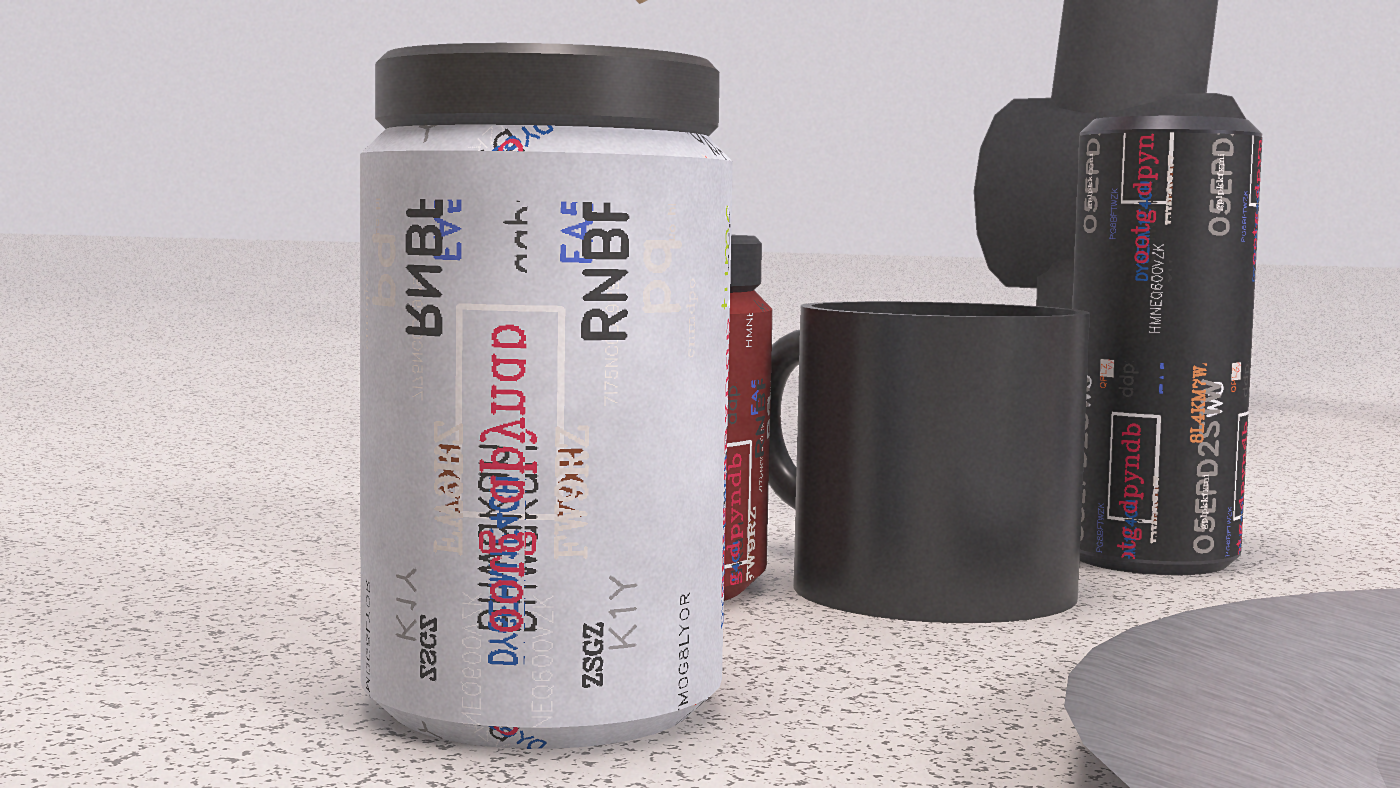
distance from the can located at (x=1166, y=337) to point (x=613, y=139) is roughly 23.6 centimeters
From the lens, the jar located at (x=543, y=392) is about 32.3 centimeters away.
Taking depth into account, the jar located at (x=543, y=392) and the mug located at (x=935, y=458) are 15.1 centimeters apart.
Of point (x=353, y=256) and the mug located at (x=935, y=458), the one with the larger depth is point (x=353, y=256).
